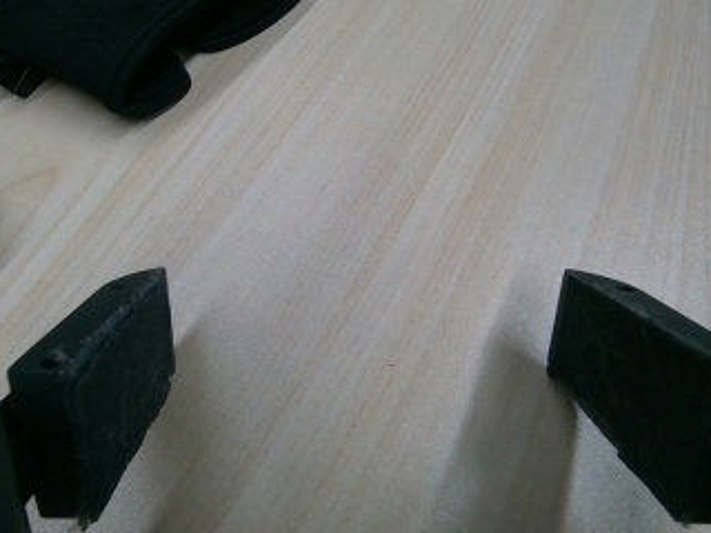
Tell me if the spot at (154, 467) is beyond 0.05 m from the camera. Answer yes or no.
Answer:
Yes.
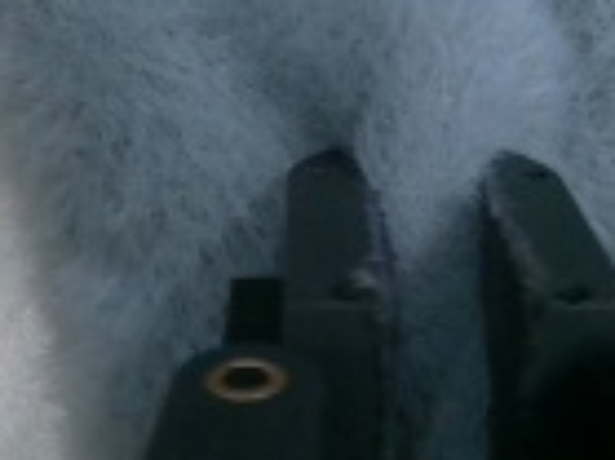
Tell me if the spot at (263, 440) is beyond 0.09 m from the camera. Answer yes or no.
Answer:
No.
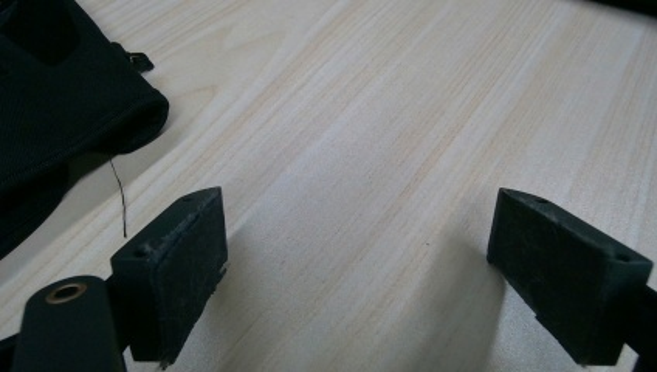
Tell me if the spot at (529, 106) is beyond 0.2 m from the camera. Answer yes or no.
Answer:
No.
